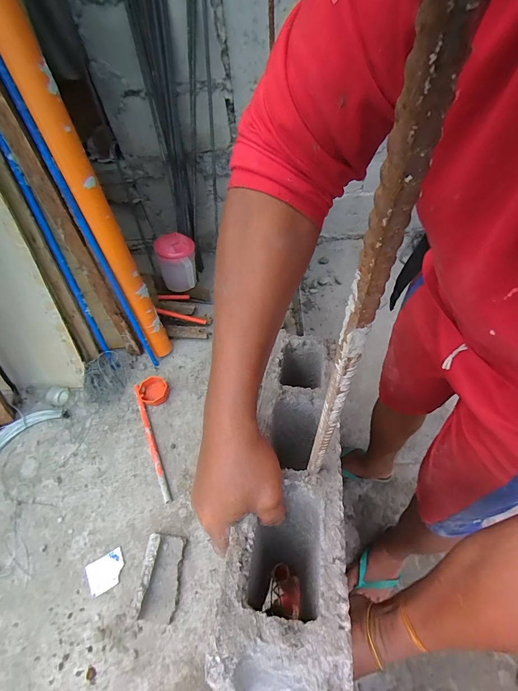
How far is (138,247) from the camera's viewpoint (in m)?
1.723

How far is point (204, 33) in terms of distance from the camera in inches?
38.50

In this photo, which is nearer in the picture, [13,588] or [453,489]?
[453,489]

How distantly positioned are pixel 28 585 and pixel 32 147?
1.219 m

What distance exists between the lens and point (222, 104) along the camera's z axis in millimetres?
1170

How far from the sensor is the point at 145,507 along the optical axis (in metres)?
1.030

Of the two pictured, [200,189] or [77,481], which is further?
[200,189]

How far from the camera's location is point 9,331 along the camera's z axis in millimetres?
1147

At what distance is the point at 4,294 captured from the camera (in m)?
1.051

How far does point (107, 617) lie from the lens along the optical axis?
34.42 inches

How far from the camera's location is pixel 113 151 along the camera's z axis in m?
1.317

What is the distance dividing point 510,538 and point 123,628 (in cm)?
101.1

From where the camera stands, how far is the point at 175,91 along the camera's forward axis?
1.120 meters

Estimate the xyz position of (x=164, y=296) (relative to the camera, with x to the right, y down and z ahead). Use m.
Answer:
(-0.439, -0.228, 1.480)

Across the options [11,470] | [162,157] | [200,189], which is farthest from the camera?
[200,189]

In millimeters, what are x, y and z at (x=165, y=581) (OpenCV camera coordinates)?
(-261, 659, 890)

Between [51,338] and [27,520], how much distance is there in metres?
0.613

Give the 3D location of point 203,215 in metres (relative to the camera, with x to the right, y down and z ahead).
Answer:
(-0.270, -0.628, 1.541)

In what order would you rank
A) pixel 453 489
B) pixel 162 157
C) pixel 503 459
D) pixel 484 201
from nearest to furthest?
pixel 484 201
pixel 503 459
pixel 453 489
pixel 162 157

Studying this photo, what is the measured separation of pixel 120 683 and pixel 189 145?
5.653 ft

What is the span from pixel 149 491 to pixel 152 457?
0.355 feet

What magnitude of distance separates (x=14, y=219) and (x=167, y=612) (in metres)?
1.200

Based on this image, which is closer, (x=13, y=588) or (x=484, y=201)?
(x=484, y=201)
